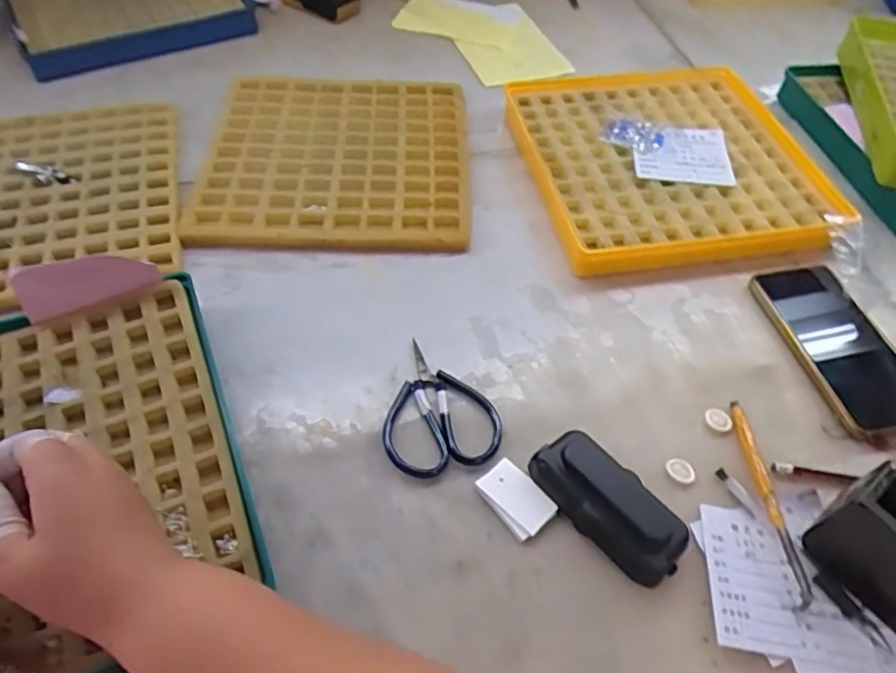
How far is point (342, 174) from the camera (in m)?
0.63
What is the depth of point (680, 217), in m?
0.63
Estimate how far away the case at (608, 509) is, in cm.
41.8
